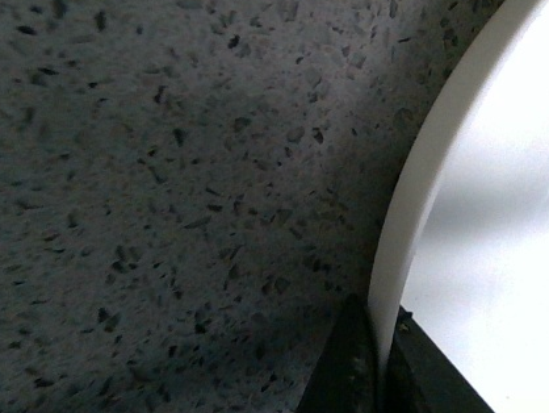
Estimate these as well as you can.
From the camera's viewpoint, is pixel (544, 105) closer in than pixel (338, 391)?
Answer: no
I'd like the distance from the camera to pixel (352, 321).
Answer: 8.8 cm
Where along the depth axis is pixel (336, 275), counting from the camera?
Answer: 10.2 cm
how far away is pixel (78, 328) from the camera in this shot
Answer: 8.3 cm
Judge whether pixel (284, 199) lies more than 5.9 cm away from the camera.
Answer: yes
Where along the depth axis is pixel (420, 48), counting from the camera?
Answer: 9.4 cm
